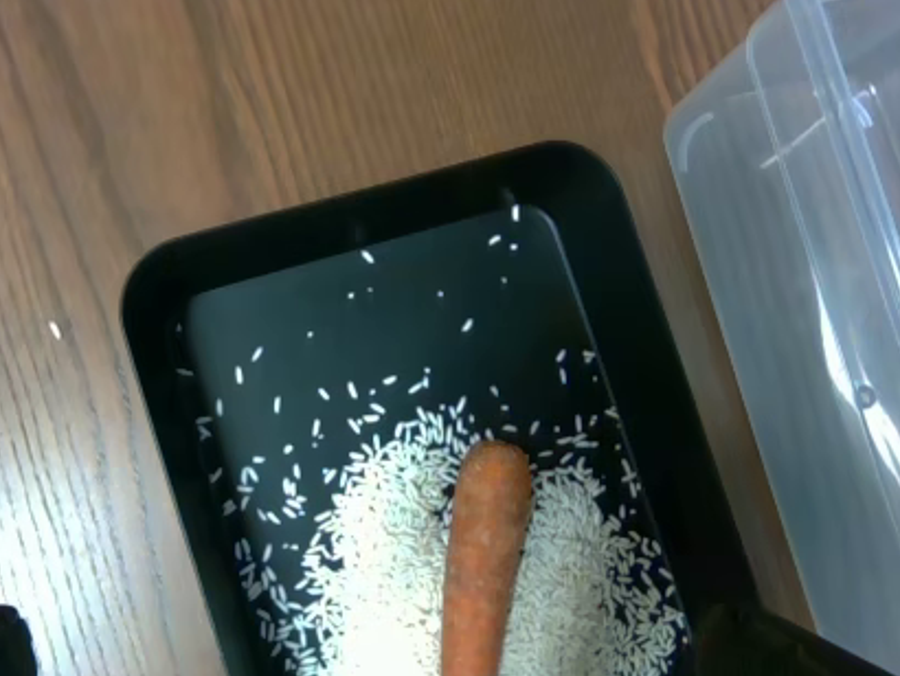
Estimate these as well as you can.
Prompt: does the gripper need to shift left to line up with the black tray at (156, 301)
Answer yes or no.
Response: yes

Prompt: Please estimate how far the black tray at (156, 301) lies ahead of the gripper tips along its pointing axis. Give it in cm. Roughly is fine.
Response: ~18 centimeters

